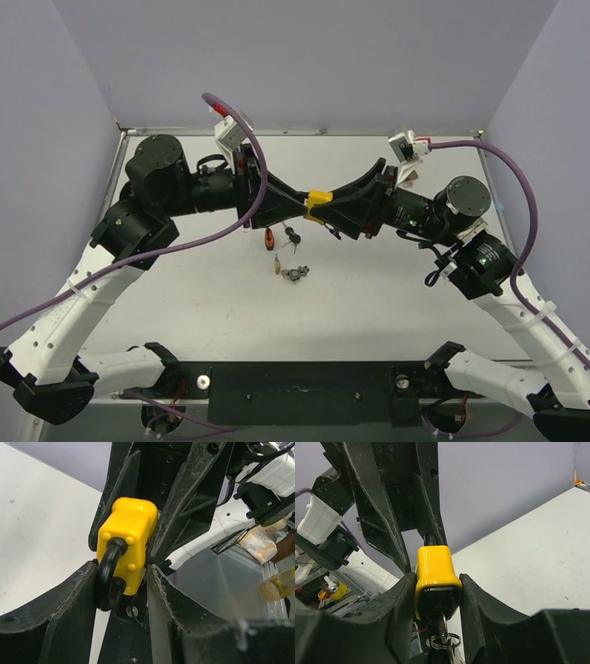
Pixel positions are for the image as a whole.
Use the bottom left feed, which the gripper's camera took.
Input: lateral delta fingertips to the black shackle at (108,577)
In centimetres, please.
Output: 0.6 cm to the left
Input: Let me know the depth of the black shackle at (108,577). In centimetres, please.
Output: 13.2 cm
